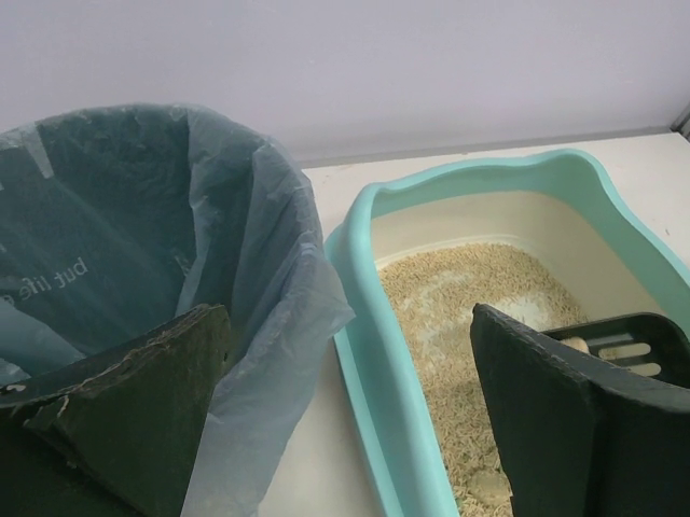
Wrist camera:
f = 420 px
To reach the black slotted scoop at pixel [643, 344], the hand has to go right.
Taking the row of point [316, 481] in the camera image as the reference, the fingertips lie above it.
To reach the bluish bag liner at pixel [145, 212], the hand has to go left.
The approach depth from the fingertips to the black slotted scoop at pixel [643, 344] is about 7.0 cm.
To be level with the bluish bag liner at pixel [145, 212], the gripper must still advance 16.5 cm.
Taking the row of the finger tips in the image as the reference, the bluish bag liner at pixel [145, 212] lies above it.
